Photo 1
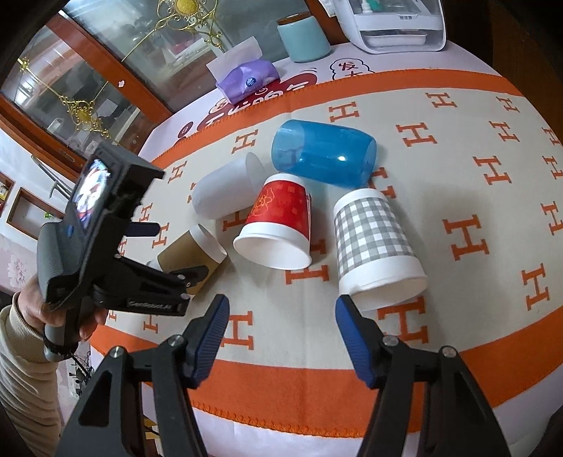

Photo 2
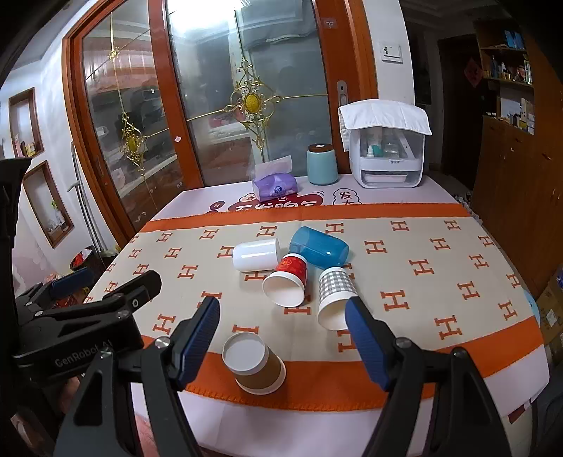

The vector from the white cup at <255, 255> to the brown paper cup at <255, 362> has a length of 23 cm.
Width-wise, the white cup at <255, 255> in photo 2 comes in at 6 cm.
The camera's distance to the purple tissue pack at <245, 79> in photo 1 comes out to 38 cm.
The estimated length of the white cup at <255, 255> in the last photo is 10 cm.
